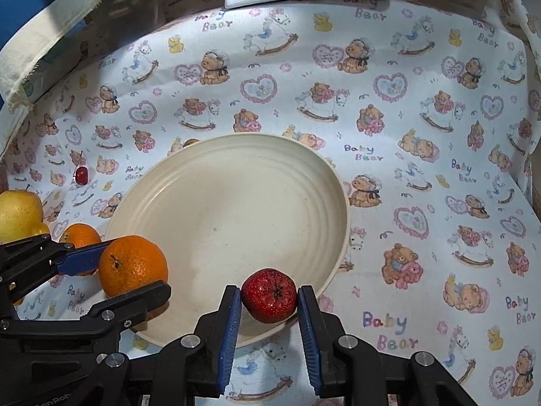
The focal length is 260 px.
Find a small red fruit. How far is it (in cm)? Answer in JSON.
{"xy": [268, 292], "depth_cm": 11.5}
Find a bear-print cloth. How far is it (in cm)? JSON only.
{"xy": [427, 122], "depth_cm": 21.4}
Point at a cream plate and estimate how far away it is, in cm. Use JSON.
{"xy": [233, 206], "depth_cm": 20.7}
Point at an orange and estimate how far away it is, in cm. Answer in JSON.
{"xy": [131, 262], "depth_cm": 14.0}
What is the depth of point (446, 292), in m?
0.15
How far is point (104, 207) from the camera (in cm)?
25.3
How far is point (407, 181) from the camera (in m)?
0.20
